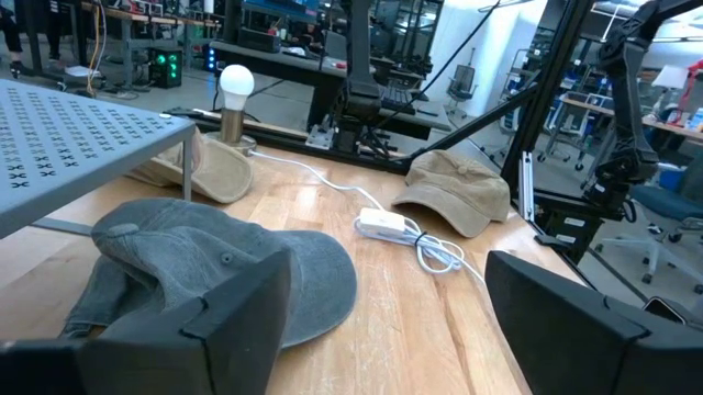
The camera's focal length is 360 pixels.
Would the hand remain short of the adapter block near 385,225 following a 20 cm forward move along its axis?
yes

